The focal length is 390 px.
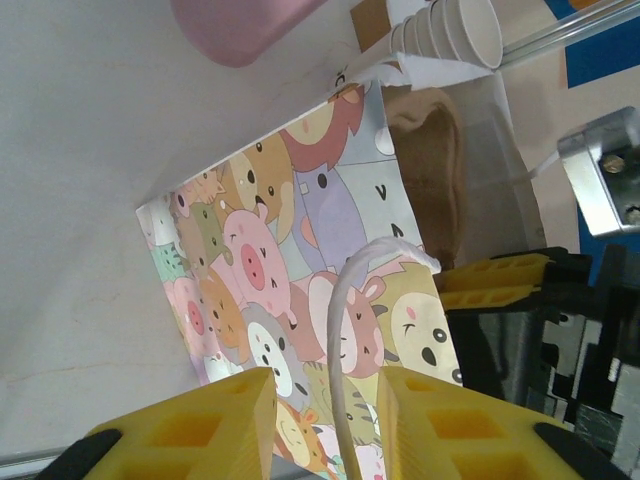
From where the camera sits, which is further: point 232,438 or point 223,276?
point 223,276

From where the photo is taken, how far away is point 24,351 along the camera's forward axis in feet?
0.89

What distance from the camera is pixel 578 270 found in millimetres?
177

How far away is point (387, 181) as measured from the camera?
13.1 cm

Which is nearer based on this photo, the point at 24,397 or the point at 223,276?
the point at 223,276

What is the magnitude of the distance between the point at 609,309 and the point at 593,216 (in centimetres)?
3.5

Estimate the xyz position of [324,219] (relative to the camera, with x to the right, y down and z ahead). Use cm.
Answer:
(0.2, -0.8, 15.7)

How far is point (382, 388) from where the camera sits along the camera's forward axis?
0.283 feet

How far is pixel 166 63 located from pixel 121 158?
105 millimetres

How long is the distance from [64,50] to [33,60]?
25 mm

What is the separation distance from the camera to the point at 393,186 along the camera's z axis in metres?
0.13

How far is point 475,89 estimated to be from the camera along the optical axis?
20.5 cm

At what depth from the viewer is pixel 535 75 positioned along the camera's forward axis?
87.1 cm

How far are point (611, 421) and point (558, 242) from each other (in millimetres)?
762

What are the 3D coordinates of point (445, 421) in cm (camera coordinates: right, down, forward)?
(2.3, 3.3, 7.1)

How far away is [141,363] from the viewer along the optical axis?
32.0 centimetres

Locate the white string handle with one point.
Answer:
(342, 282)

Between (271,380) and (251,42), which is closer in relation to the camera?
(271,380)
